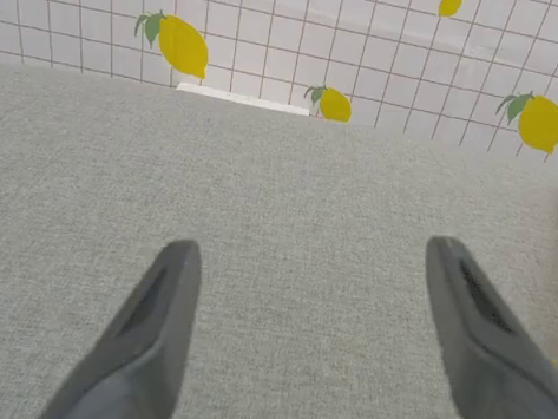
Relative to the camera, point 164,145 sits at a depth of 0.349 m.
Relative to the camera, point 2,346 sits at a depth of 0.214 m.
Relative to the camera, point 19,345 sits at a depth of 0.215 m.
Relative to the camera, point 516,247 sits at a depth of 0.311 m.
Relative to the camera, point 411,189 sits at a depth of 0.349 m.
